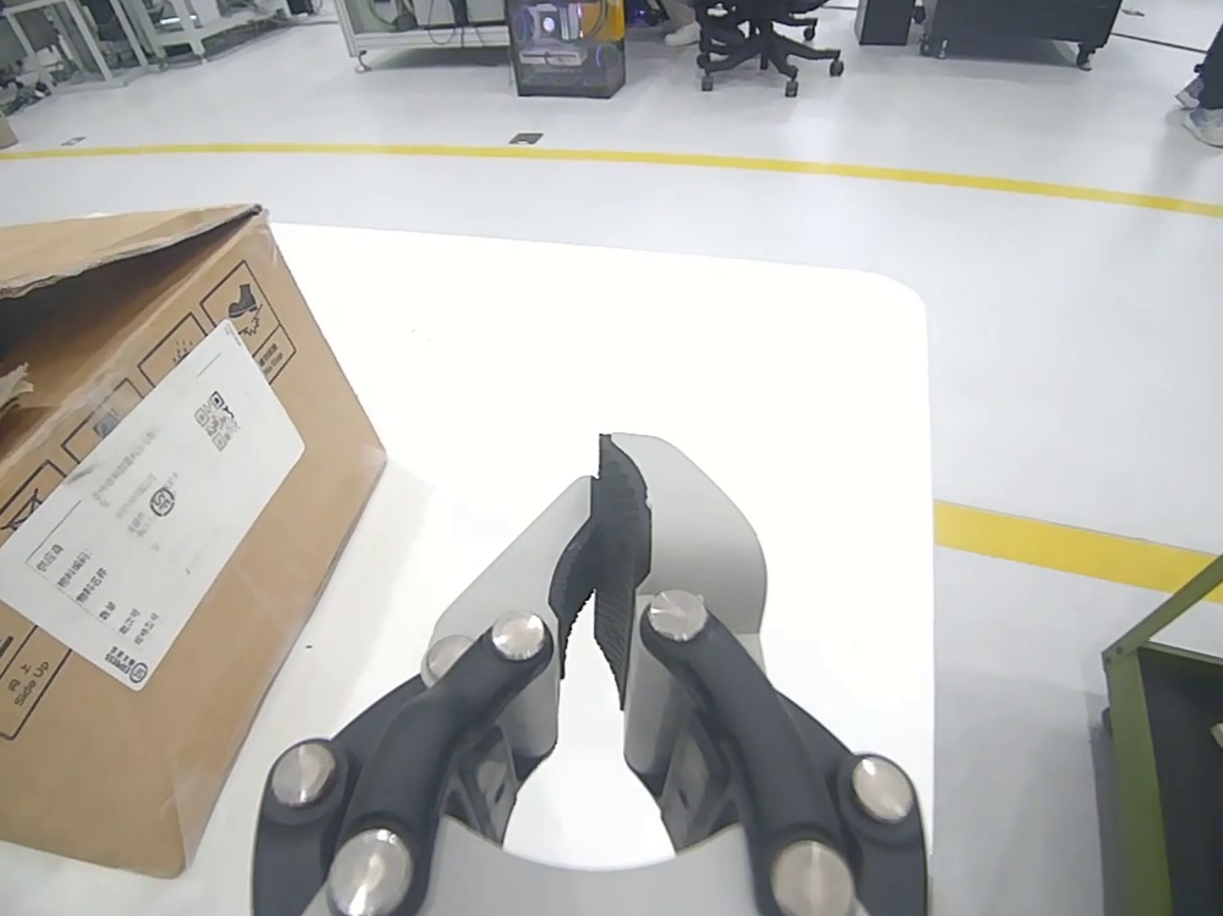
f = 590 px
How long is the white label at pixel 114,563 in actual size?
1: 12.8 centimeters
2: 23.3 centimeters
1: 12.8 centimeters
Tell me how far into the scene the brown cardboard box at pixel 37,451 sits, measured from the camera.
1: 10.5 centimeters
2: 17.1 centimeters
2: 17.1 centimeters
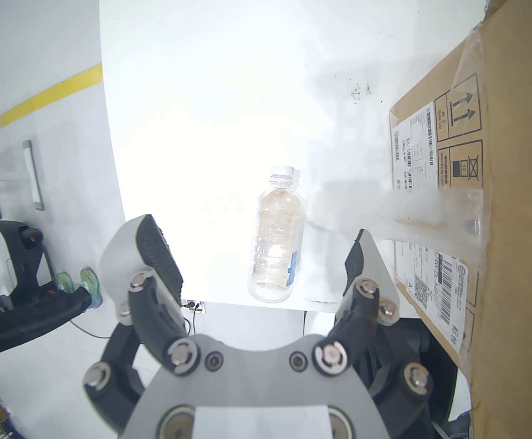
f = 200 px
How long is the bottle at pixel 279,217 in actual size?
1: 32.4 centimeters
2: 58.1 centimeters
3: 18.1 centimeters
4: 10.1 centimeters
3: 18.1 centimeters
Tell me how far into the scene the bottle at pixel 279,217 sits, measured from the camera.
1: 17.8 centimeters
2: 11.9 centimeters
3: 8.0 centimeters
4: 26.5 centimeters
4: 26.5 centimeters
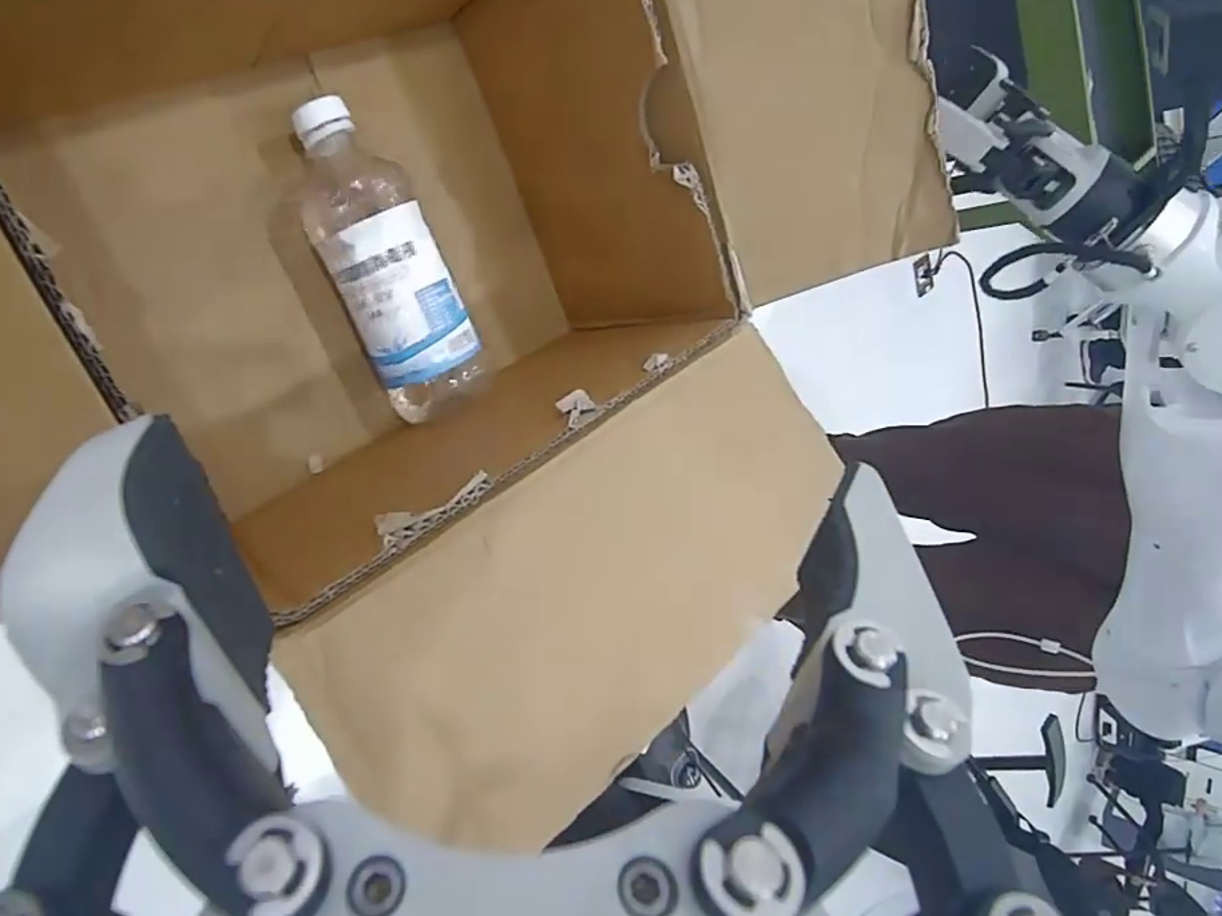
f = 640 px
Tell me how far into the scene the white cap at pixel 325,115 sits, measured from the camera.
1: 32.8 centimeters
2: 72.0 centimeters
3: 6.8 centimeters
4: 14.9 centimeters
1: 32.8 centimeters
